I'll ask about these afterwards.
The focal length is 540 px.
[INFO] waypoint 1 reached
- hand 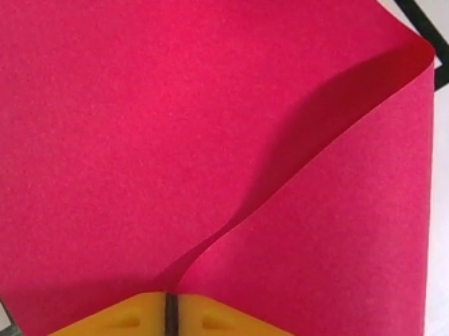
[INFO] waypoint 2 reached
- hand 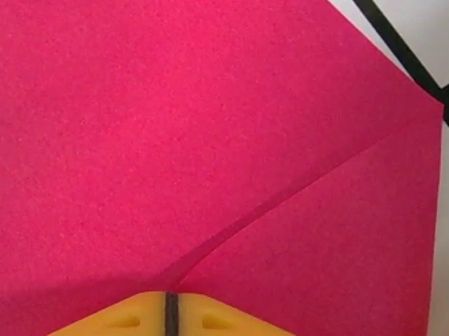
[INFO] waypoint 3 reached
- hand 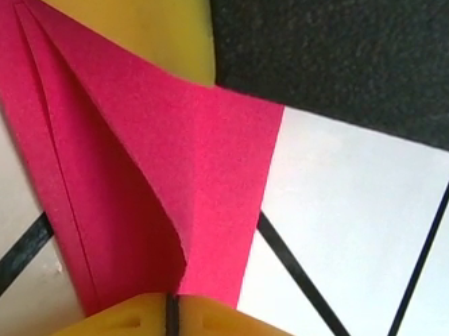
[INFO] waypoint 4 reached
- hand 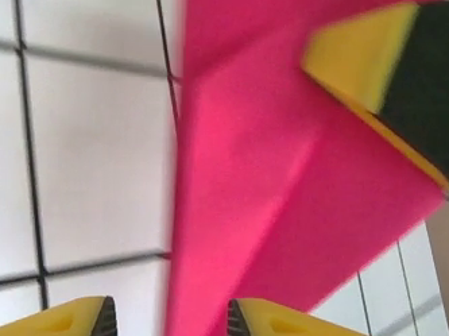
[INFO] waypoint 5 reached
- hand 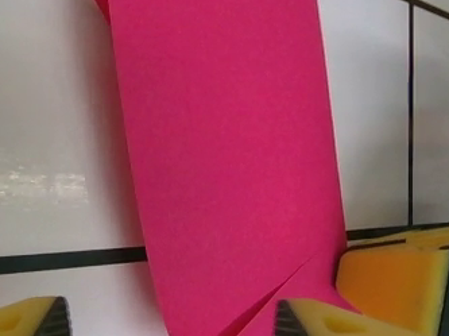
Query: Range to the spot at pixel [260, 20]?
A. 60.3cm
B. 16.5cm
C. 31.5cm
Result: B. 16.5cm
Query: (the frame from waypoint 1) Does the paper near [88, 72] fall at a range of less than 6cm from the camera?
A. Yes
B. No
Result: B. No
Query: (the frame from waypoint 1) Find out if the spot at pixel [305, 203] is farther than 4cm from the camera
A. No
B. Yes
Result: B. Yes
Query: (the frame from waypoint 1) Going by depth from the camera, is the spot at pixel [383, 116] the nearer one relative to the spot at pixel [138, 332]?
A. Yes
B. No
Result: B. No
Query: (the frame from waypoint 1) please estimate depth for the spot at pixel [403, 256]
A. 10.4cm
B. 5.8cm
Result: A. 10.4cm
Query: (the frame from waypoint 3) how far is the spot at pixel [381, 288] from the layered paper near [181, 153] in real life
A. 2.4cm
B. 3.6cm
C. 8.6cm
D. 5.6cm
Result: C. 8.6cm
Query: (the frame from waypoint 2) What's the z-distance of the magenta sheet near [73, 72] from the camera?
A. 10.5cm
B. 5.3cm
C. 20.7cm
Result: A. 10.5cm
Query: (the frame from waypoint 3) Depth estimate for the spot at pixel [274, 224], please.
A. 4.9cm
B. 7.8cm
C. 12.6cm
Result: C. 12.6cm
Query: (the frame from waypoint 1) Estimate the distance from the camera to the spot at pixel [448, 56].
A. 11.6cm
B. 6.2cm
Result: A. 11.6cm
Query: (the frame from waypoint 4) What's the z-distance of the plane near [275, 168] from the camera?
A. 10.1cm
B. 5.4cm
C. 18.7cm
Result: C. 18.7cm
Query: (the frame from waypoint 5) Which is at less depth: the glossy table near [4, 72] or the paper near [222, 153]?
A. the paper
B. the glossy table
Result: B. the glossy table
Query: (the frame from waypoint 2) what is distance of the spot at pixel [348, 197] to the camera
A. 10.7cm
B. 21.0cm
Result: A. 10.7cm
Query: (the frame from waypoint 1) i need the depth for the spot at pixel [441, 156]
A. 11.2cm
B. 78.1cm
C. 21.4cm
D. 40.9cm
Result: A. 11.2cm
